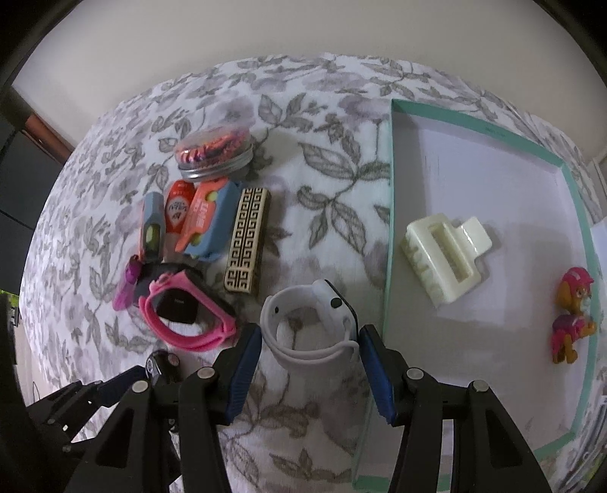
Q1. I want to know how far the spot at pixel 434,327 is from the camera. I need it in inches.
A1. ~5.1 in

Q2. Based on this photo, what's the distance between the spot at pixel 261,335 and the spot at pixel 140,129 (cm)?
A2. ~40.2 cm

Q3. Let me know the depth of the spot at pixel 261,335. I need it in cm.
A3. ~11.6 cm

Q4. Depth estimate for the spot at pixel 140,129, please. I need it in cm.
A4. ~26.6 cm

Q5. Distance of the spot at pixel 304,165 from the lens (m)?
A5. ~0.182 m

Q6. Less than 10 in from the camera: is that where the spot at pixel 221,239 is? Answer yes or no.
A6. Yes

